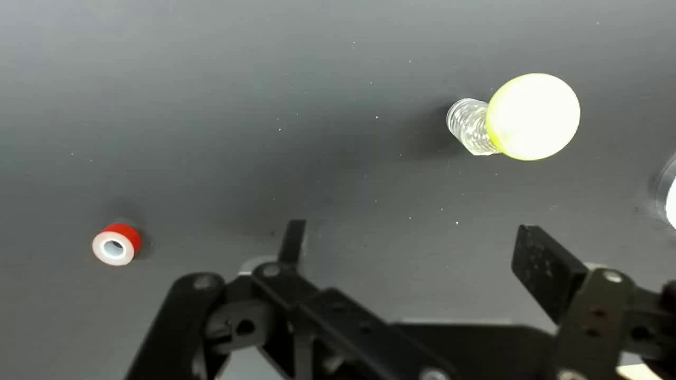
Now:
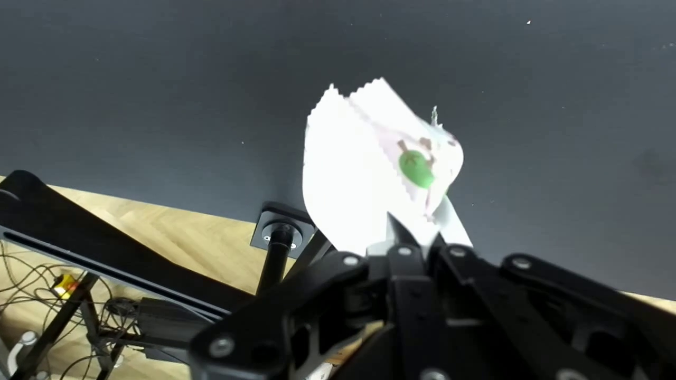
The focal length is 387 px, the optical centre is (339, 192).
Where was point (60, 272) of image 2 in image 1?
out of view
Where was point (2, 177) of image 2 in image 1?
out of view
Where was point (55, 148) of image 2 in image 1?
out of view
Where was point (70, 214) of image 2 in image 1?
out of view
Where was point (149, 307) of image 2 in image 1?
out of view
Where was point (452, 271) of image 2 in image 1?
on the gripper
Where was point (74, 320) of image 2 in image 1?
out of view
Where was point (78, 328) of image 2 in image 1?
out of view
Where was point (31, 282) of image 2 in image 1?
out of view
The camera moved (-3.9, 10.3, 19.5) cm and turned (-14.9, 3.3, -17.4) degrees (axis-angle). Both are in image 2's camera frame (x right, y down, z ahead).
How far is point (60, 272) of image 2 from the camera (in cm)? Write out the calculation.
Match in image 1: out of view, so can't triangulate
Depth by eye ≈ 188.9 cm
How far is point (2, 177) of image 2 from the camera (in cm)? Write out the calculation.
Match in image 1: out of view, so can't triangulate
Depth by eye ≈ 51.9 cm
